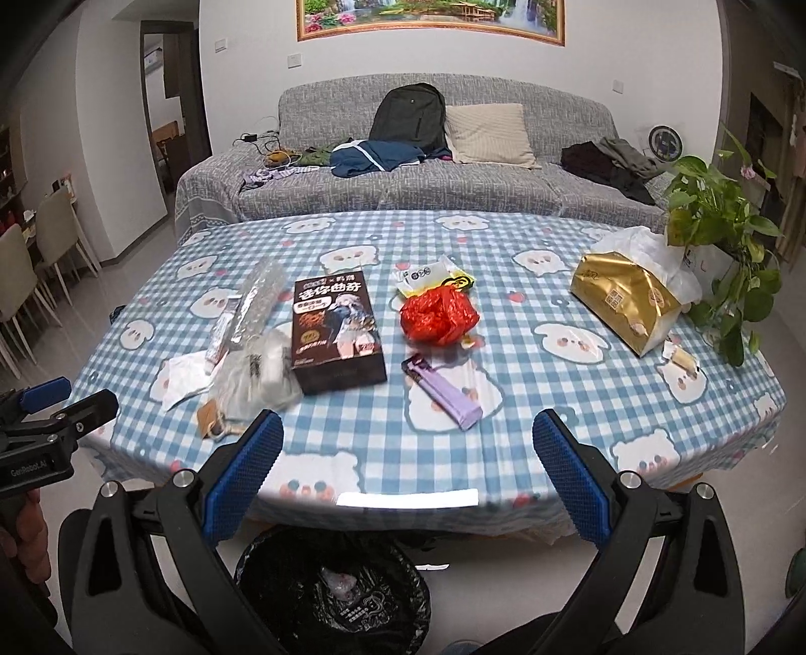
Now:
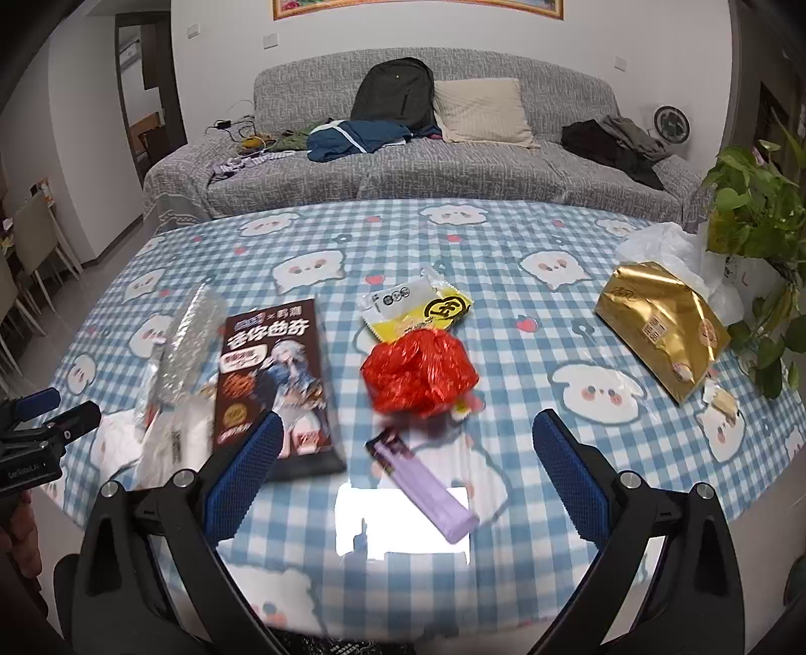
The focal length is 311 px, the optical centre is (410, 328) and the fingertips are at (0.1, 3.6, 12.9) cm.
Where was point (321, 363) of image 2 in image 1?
[371, 309]
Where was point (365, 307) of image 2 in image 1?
[398, 280]
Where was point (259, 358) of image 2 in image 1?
[326, 304]
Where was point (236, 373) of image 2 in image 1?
[308, 313]
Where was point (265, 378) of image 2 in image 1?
[332, 315]
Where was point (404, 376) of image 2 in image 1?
[430, 314]
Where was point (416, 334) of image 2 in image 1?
[438, 289]
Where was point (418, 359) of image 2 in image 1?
[439, 303]
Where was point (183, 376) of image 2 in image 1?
[252, 325]
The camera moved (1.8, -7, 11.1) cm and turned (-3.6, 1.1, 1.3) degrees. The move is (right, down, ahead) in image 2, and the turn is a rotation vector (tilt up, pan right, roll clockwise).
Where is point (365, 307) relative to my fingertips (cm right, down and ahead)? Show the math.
Same point in image 1: (398, 280)
Lens distortion: small
Without the rotation = (398, 280) rotated by (3.6, -1.1, -1.3) degrees = (391, 260)
Disparity in y = 260 - 307 = -47 px
Pixels from centre = 260 - 328 = -68 px
Depth = (focal length * move down - pixels from centre * move ahead) / disparity = (311 * (-7) - (-68) * 11.1) / (-47) = (-2177 - (-754.8)) / (-47) = -1422.2 / (-47) = 30.3 cm
Right of the camera = (x - centre x) * depth / focal length = (365 - 410) * 30.3 / 311 = -4.4 cm
Down from the camera = (y - centre y) * depth / focal length = (307 - 328) * 30.3 / 311 = -2.0 cm
Offset = (right, down, depth) - fingertips = (-4.4, -2.0, 30.3) - (0.1, 3.6, 12.9) = (-4.5, -5.6, 17.4) cm
Between the fingers? no
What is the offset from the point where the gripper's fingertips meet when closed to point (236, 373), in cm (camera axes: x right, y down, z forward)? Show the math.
Same point in image 1: (308, 313)
Lens distortion: too large to triangulate
Depth: about 21.7 cm
Right of the camera: about -13.9 cm
Down from the camera: about 3.6 cm
Offset = (right, down, depth) - fingertips = (-13.9, 3.6, 21.7) - (0.1, 3.6, 12.9) = (-14.0, 0.0, 8.8) cm
Between the fingers? no
